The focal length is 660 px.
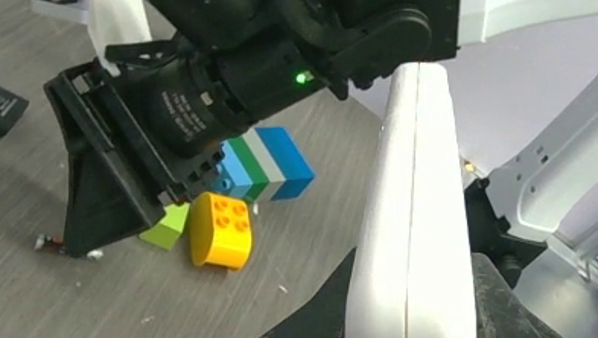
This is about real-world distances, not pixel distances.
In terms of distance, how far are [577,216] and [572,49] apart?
0.242 metres

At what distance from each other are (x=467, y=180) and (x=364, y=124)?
0.562ft

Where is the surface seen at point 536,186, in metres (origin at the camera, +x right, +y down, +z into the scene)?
(0.195, 0.014, 0.516)

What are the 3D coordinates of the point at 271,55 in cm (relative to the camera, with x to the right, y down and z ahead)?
(-1.3, -6.2, 37.1)

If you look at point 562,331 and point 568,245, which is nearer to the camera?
point 562,331

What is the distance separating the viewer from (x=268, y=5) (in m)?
0.351

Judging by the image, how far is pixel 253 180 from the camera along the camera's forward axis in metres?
0.587

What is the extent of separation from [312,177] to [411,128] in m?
0.506

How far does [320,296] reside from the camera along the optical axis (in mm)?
112

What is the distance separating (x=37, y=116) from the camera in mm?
552

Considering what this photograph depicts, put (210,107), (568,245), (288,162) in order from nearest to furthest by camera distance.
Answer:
1. (210,107)
2. (288,162)
3. (568,245)

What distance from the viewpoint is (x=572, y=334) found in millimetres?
753

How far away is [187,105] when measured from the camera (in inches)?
15.63

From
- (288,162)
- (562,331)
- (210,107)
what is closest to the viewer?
(210,107)

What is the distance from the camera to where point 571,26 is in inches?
30.20

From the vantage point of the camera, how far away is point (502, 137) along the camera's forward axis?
87.4 cm

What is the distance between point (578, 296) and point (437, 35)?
60.1cm

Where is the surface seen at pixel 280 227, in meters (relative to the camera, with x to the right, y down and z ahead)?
(-0.014, 0.054, 0.616)

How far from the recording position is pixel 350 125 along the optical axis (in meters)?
0.804

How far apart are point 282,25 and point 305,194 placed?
1.081 feet

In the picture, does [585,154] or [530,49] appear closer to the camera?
[585,154]

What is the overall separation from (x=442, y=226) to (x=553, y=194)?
45.6 centimetres

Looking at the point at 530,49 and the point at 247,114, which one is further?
the point at 530,49
